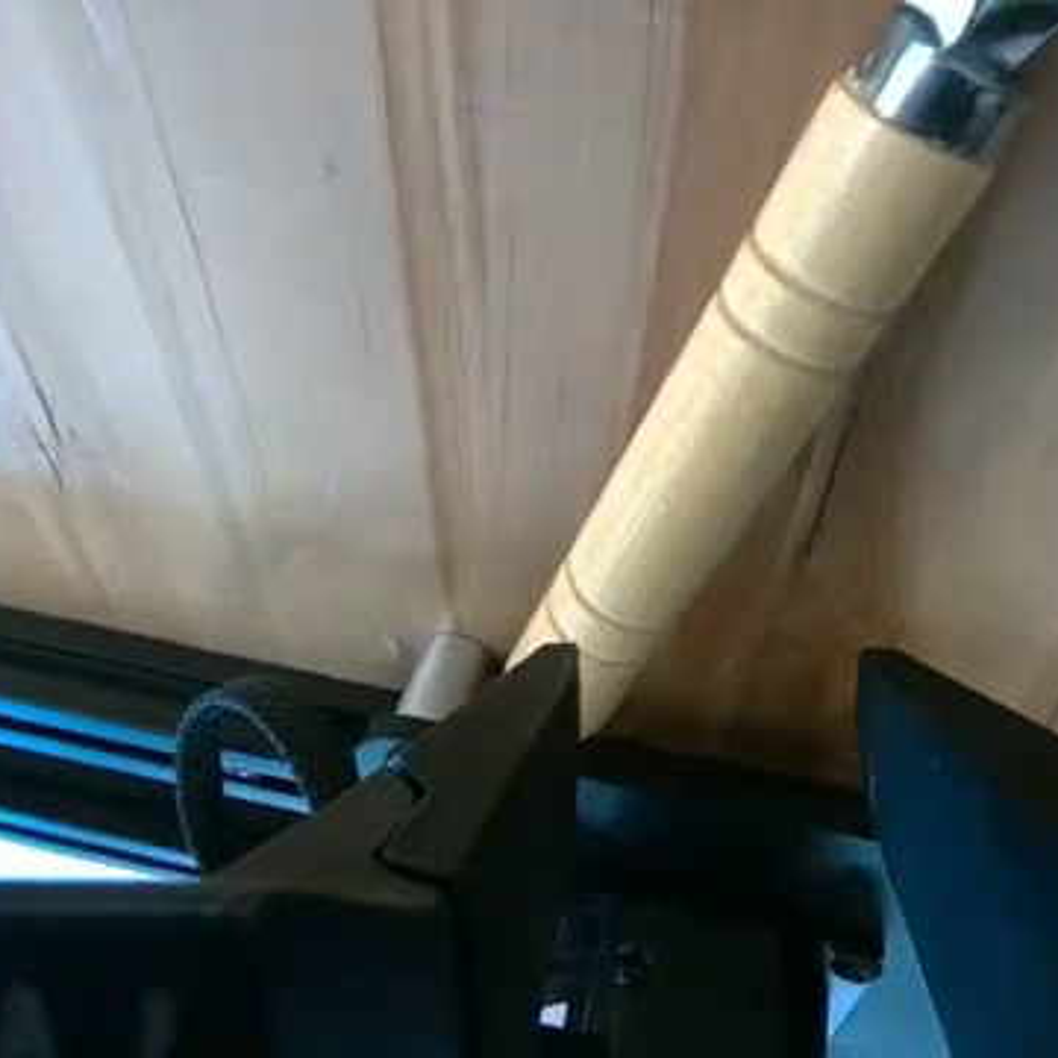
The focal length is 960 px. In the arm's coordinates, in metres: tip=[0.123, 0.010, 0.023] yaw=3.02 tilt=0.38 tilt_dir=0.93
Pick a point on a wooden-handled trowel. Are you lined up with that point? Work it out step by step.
Wooden-handled trowel: at (774, 380)
Going straight down, the gripper lands at: (747, 521)
Offset right in the picture ≈ 0.002 m
Offset up in the picture ≈ 0.034 m
Picture right, in the arm's axes = (cos(yaw), sin(yaw)) = (cos(3.02), sin(3.02)) = (-0.993, 0.121)
Picture up, in the arm's axes = (-sin(yaw), cos(yaw)) = (-0.121, -0.993)
Move = offset right × picture right + offset up × picture up = 0.002 × (-0.993, 0.121) + 0.034 × (-0.121, -0.993) = (-0.006, -0.034) m
New position = tip + move = (0.123, 0.010) + (-0.006, -0.034) = (0.117, -0.024) m
Distance to move = √((-0.006)² + (-0.034)²) = 0.035 m
Lined up (within 0.02 m)? 0.035 ≥ 0.02, so no
